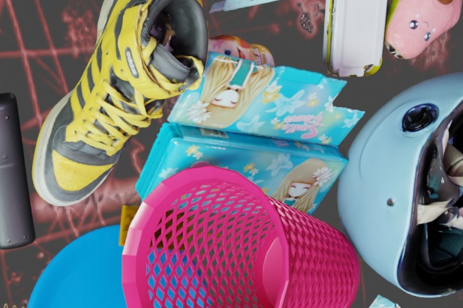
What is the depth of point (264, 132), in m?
0.699
